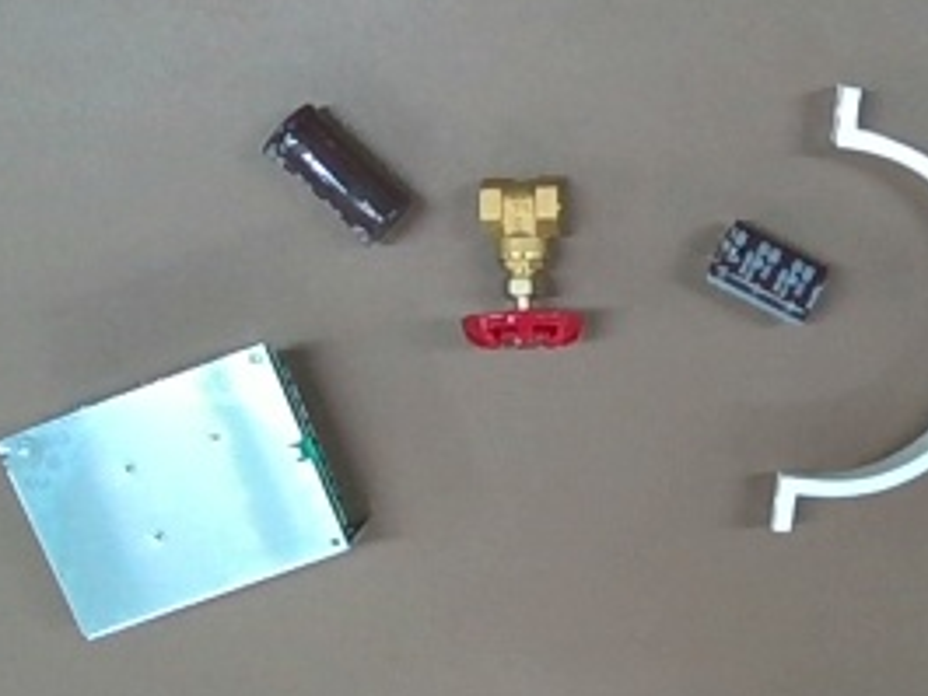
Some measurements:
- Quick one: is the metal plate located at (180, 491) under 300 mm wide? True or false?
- true
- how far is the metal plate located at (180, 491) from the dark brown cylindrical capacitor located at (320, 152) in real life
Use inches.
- 6.3 in
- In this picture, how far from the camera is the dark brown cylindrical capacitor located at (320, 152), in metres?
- 0.580 m
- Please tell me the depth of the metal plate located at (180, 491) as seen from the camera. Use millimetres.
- 592 mm
